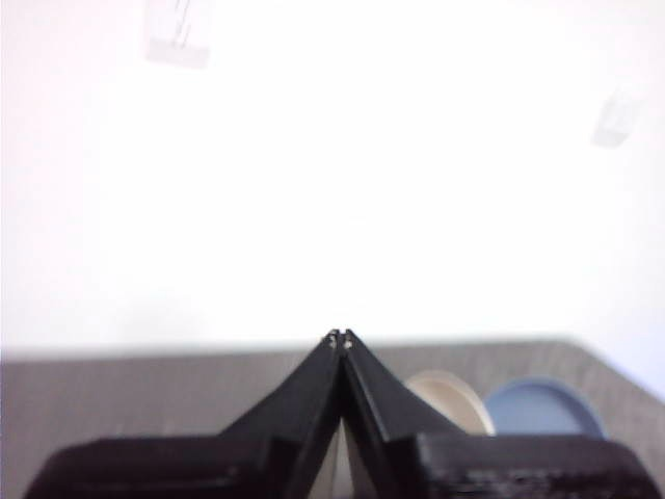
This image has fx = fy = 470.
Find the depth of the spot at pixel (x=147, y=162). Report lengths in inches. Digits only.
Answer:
26.8
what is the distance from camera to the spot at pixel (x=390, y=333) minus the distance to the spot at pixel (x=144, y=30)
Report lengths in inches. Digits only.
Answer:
15.4
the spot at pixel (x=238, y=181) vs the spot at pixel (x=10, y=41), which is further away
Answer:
spot at pixel (x=238, y=181)
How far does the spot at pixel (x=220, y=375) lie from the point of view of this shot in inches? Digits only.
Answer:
30.6
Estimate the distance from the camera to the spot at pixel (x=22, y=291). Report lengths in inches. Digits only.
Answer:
27.4
